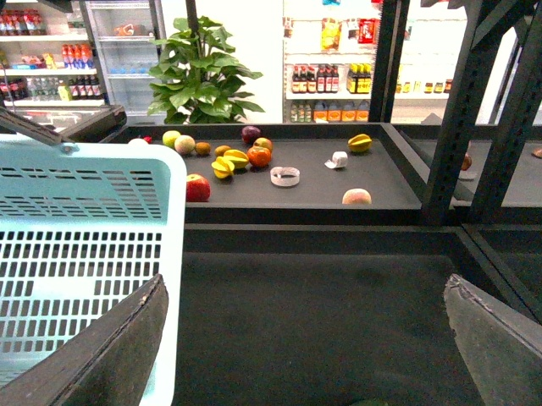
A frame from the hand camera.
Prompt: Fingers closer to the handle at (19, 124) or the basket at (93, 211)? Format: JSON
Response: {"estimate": "handle"}

